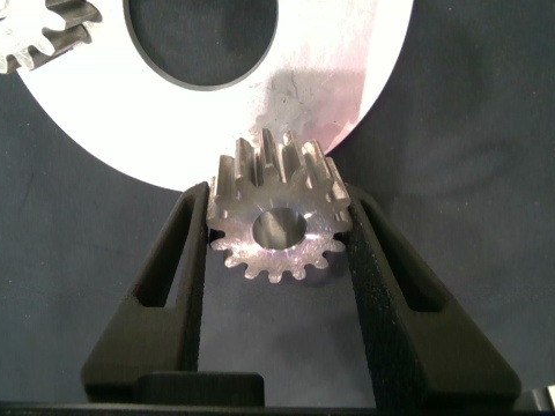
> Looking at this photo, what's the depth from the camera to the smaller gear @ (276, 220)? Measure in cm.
10.9 centimetres
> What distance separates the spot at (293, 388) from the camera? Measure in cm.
25.8 centimetres
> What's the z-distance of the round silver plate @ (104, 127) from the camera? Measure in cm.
14.1 centimetres
